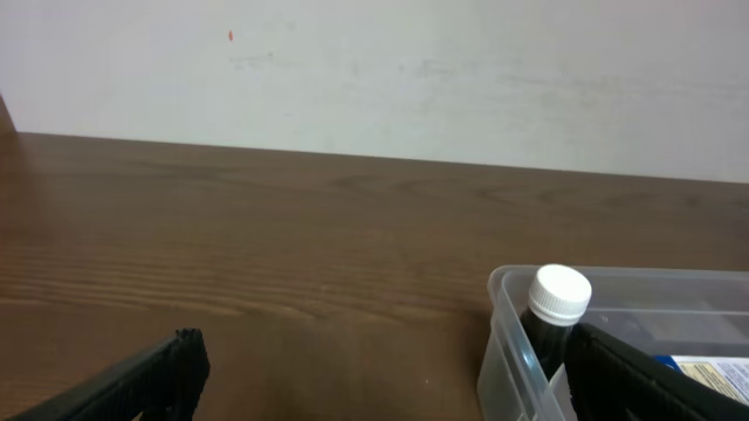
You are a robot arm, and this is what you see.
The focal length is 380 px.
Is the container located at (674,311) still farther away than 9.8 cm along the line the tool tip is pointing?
Yes.

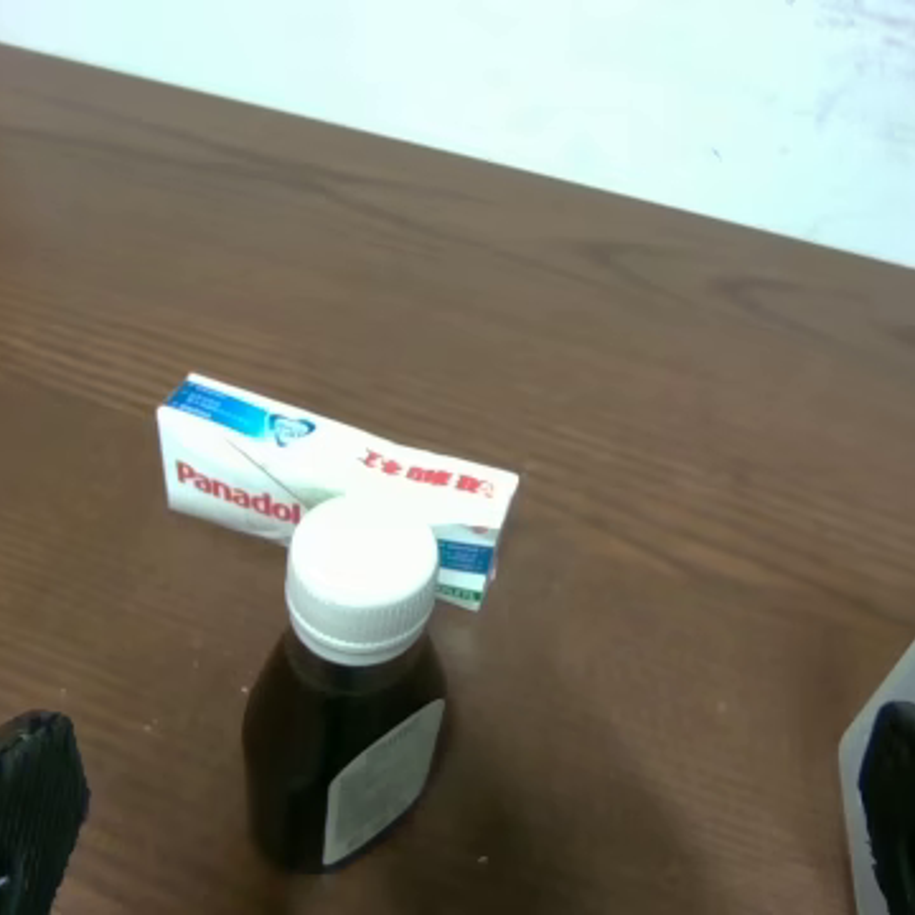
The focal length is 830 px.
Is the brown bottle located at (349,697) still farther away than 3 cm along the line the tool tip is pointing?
Yes.

